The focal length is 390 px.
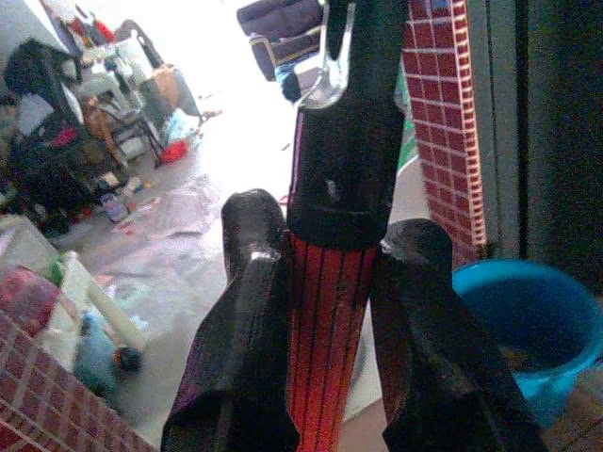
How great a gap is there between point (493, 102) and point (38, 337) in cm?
102.1

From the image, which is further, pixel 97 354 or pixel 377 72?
pixel 97 354

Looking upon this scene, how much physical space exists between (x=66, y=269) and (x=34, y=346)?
0.380 metres

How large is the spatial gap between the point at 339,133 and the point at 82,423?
0.826 metres

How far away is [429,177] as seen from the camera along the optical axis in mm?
888

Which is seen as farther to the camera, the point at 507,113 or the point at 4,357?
the point at 507,113

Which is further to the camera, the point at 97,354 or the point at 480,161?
the point at 97,354

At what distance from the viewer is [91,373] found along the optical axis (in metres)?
1.063

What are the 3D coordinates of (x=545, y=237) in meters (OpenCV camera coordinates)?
(0.537, 0.029, 0.856)

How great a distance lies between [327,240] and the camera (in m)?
0.079

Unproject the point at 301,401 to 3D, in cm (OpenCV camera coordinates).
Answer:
(-0.1, 5.0, 10.8)

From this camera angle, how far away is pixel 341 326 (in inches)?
3.68

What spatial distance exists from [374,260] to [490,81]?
0.730m

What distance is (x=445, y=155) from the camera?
0.800m

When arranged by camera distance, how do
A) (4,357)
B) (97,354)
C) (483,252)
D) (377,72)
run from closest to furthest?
(377,72)
(4,357)
(483,252)
(97,354)

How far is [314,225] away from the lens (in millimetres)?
78

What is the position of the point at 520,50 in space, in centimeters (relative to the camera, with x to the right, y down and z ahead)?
(38.0, -30.9, 67.5)

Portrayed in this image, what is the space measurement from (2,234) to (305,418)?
2.224 m

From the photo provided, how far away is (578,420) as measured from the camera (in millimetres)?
717

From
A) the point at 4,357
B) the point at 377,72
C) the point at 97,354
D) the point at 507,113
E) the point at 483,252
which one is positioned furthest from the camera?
the point at 97,354

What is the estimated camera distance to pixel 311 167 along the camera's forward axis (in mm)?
73

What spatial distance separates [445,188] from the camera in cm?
85.4

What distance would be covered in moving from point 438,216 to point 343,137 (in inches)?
35.90
